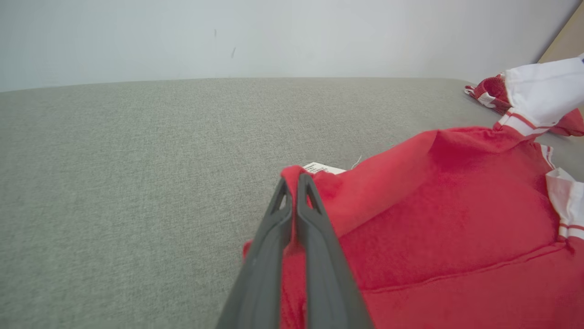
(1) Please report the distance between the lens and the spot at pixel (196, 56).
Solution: Around 40.5 cm
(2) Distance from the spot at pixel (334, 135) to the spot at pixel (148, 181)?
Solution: Around 18.0 cm
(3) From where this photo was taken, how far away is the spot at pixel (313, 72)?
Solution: Around 52.2 cm
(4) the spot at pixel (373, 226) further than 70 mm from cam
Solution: Yes
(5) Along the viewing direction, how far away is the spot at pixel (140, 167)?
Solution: Around 17.3 cm
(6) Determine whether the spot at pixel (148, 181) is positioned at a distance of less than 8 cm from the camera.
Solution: No
